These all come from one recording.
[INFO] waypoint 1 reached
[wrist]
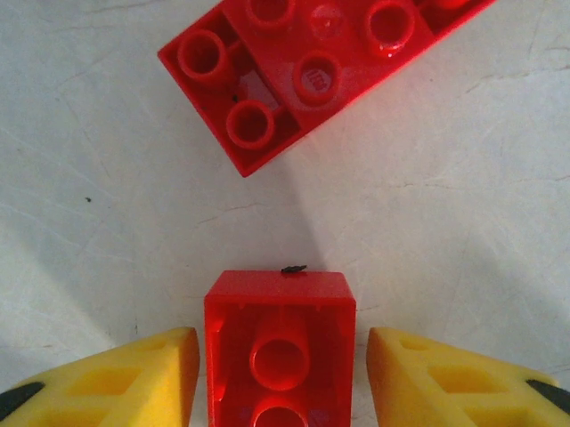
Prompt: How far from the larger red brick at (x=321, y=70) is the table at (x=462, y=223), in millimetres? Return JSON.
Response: {"value_mm": 56}

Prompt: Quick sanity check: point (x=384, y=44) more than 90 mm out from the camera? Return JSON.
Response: {"value": false}

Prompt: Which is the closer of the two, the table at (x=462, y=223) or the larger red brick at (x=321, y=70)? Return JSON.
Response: {"value": "larger red brick"}

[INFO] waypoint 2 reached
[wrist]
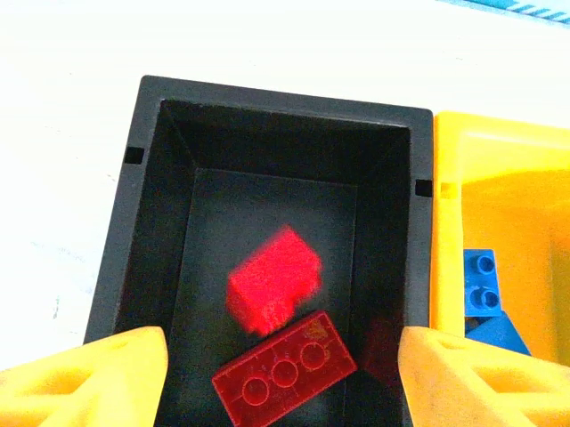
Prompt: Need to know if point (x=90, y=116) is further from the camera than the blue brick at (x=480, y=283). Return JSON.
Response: {"value": true}

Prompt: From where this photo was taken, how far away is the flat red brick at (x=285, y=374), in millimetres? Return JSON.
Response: {"value_mm": 161}

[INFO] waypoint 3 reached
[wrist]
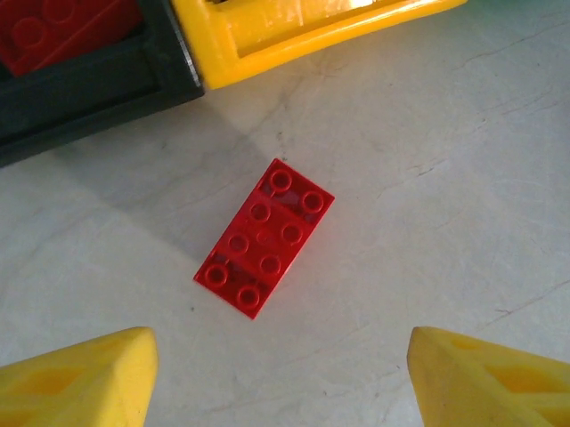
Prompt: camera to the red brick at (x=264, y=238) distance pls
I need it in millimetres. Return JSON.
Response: {"value_mm": 149}

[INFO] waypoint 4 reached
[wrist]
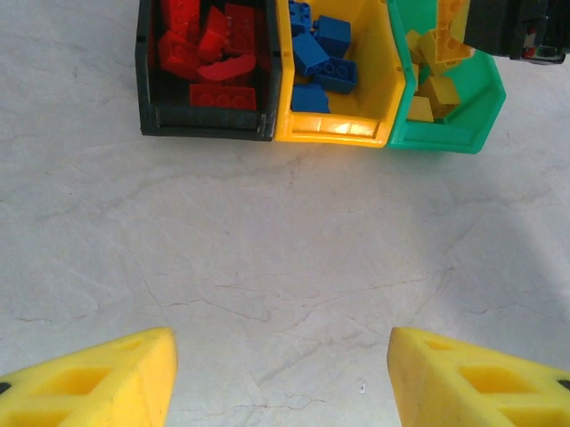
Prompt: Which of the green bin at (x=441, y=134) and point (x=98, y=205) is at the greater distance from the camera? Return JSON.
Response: {"value": "green bin at (x=441, y=134)"}

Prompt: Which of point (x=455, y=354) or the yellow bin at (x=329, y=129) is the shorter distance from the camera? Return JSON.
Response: {"value": "point (x=455, y=354)"}

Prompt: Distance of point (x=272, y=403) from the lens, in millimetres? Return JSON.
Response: {"value_mm": 290}

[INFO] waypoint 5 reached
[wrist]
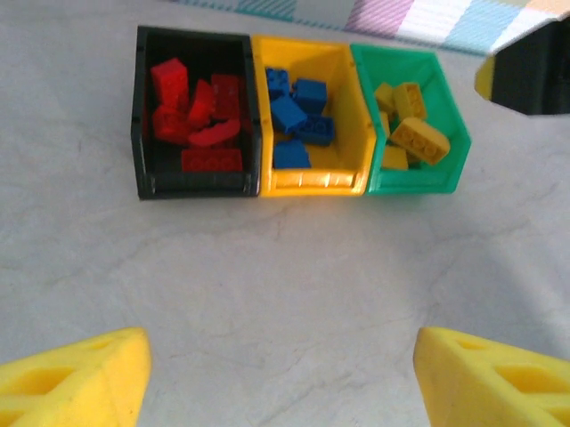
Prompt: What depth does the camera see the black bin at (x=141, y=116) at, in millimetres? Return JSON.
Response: {"value_mm": 321}

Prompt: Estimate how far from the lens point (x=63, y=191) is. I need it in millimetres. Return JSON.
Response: {"value_mm": 357}

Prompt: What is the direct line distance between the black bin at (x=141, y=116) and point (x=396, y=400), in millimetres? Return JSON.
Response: {"value_mm": 366}

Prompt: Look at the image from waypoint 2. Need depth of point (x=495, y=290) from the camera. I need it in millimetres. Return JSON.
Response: {"value_mm": 164}

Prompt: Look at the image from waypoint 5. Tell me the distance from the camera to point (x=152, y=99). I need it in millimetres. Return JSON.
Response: {"value_mm": 370}

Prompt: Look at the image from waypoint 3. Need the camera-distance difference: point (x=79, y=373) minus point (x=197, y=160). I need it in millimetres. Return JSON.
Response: {"value_mm": -102}

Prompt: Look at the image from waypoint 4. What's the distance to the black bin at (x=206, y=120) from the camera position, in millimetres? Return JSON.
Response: {"value_mm": 317}

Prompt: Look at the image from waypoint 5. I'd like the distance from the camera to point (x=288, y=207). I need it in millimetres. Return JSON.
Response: {"value_mm": 403}

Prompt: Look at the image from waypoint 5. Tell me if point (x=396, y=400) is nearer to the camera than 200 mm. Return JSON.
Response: {"value": false}

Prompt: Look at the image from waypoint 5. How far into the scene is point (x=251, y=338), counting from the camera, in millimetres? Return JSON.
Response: {"value_mm": 338}

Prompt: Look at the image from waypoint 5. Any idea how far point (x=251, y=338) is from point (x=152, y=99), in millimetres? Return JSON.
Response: {"value_mm": 268}

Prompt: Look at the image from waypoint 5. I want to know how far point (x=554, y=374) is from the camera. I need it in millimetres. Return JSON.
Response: {"value_mm": 66}

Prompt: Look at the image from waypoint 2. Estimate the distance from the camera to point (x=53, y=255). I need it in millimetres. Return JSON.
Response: {"value_mm": 198}

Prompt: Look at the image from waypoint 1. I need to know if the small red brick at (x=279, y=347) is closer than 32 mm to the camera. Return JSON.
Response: {"value": false}

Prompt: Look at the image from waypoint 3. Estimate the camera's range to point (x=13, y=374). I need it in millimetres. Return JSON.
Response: {"value_mm": 66}

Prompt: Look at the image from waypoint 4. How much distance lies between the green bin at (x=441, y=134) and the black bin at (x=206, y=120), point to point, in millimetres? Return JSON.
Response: {"value_mm": 248}

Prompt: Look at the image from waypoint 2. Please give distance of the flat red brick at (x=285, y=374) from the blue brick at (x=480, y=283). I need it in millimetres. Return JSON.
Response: {"value_mm": 103}

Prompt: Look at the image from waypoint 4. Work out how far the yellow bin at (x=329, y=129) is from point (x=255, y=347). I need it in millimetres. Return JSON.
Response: {"value_mm": 215}

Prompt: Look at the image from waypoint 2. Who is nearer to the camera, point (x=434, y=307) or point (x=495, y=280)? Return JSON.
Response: {"value": "point (x=434, y=307)"}

